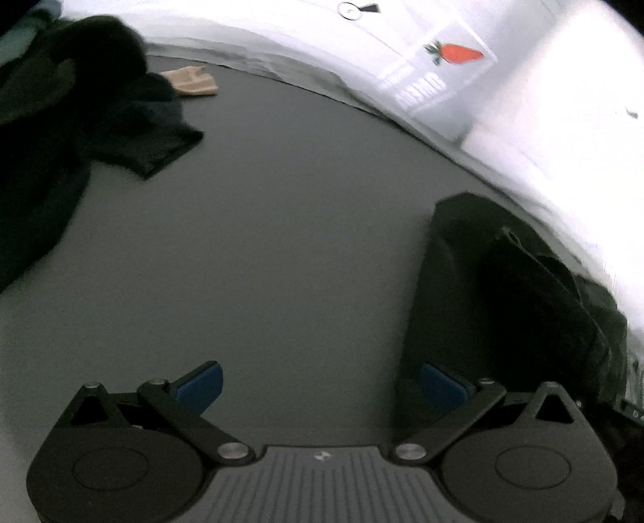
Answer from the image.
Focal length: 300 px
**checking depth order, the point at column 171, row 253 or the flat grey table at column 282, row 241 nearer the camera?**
The point at column 171, row 253, by the look of it.

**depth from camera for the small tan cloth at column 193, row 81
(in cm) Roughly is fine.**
It's about 31 centimetres away.

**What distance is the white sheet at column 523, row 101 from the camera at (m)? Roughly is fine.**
It's 0.27 metres away.

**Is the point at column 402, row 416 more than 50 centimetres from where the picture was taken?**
No

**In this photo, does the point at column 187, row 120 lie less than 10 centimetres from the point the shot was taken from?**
No

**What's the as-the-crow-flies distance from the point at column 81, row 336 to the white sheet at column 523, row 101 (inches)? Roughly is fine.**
Close to 21 inches.

